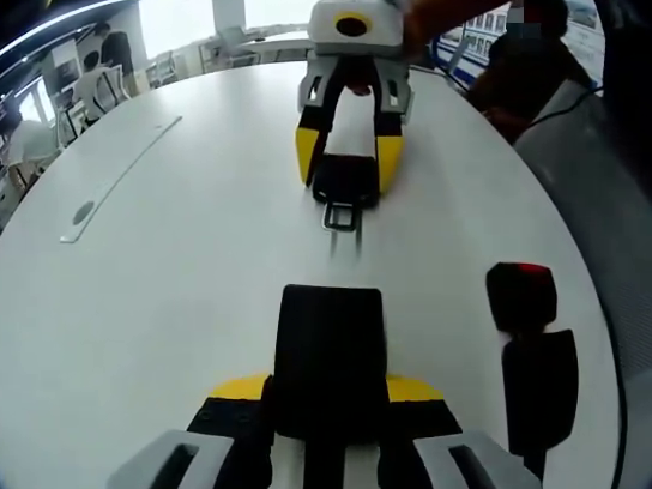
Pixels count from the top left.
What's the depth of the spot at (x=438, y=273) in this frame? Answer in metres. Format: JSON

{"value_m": 0.166}

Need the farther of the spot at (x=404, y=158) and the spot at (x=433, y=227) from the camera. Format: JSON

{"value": "spot at (x=404, y=158)"}

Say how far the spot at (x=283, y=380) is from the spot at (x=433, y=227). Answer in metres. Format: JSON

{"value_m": 0.162}

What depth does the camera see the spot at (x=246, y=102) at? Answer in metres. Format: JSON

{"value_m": 0.388}

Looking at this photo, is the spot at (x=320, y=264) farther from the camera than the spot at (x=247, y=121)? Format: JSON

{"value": false}

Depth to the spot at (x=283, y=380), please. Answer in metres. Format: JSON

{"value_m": 0.093}

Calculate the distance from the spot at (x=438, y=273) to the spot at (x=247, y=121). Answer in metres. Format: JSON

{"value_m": 0.320}

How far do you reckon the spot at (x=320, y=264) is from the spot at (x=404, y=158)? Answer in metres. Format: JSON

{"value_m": 0.165}

